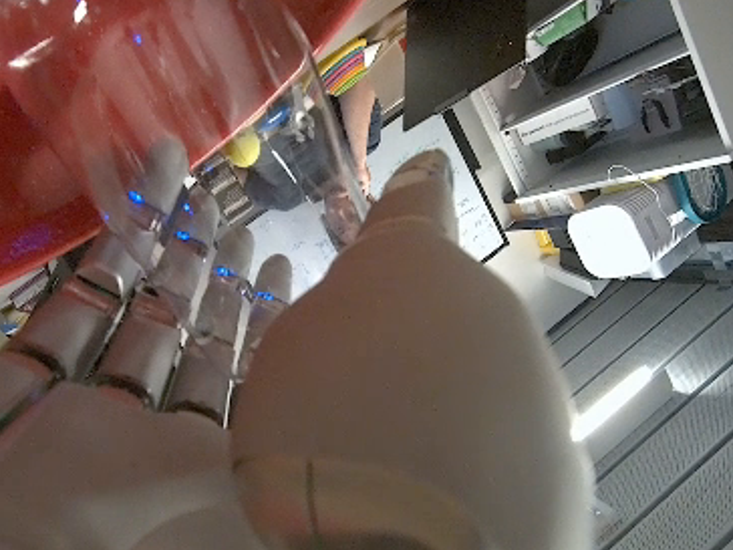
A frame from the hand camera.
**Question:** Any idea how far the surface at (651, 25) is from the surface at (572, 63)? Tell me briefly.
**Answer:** distance from the surface at (651, 25) to the surface at (572, 63) is roughly 0.3 m

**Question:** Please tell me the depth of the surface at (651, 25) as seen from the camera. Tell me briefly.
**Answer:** Seen from the camera, the surface at (651, 25) lies at a depth of 2.0 m.

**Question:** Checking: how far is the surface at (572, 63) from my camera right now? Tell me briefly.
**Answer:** The surface at (572, 63) sits 2.2 m from the camera.

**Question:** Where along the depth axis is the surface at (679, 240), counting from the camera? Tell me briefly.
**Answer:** The surface at (679, 240) is at a depth of 2.1 m.

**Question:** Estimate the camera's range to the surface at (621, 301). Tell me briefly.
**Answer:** In this image, the depth of the surface at (621, 301) is roughly 2.8 m.

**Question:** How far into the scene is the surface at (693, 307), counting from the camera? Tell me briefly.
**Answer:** The z-distance from the camera to the surface at (693, 307) is 2.5 m.

